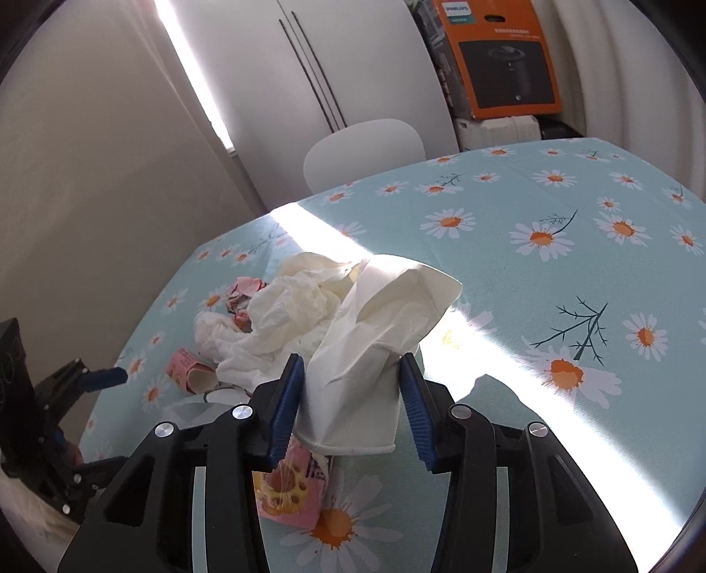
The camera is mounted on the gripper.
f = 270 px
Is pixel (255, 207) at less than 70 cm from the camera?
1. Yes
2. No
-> 2. No
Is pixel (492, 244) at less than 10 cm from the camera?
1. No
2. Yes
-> 1. No
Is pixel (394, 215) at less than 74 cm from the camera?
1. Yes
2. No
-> 1. Yes
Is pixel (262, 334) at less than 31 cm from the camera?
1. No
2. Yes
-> 2. Yes
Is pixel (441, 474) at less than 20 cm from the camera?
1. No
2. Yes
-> 2. Yes
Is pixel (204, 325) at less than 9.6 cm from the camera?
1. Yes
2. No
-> 2. No
